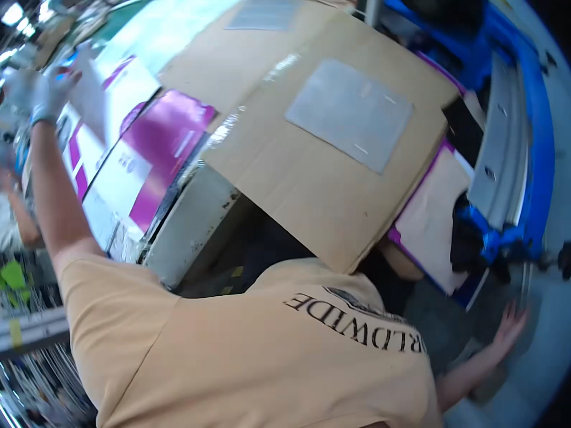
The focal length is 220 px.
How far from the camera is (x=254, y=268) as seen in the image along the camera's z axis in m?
0.630

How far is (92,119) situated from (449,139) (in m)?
1.085

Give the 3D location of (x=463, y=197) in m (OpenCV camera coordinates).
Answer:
(0.209, -0.020, 0.193)

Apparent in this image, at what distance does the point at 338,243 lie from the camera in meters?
0.383

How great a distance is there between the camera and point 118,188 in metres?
0.473

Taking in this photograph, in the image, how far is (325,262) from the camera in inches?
15.14

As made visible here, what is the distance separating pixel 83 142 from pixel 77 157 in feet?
0.198

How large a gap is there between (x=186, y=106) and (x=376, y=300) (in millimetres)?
574

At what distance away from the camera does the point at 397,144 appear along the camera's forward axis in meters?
0.376

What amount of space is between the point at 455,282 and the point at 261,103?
559 millimetres

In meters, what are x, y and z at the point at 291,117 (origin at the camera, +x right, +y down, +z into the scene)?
(0.013, -0.187, 0.400)

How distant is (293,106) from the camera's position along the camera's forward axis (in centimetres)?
39.9

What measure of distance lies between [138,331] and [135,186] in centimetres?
46.2

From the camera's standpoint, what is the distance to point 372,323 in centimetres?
18.0

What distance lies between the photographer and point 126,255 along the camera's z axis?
1.535 ft

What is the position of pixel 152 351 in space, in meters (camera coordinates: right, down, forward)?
(-0.094, 0.100, 0.114)

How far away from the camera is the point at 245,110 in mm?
413
